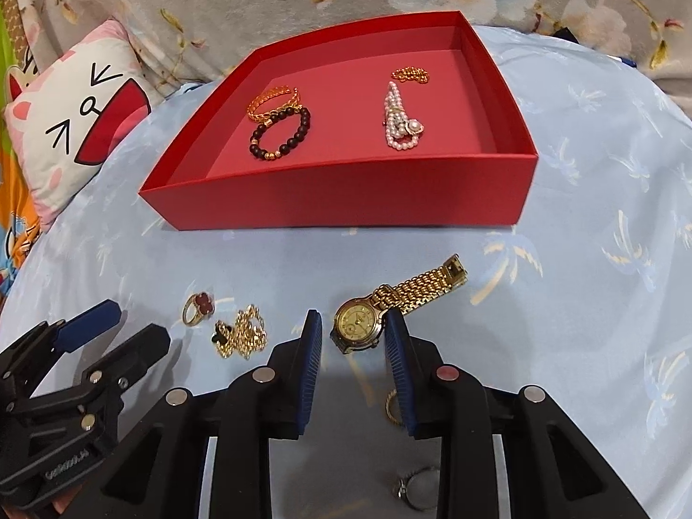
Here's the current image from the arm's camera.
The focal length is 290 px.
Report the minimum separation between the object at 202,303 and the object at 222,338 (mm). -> 8
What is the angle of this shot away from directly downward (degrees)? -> 36
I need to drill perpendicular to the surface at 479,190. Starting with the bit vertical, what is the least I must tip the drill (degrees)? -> 85
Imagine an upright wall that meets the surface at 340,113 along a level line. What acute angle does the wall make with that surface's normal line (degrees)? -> 6
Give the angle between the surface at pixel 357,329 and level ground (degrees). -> 8
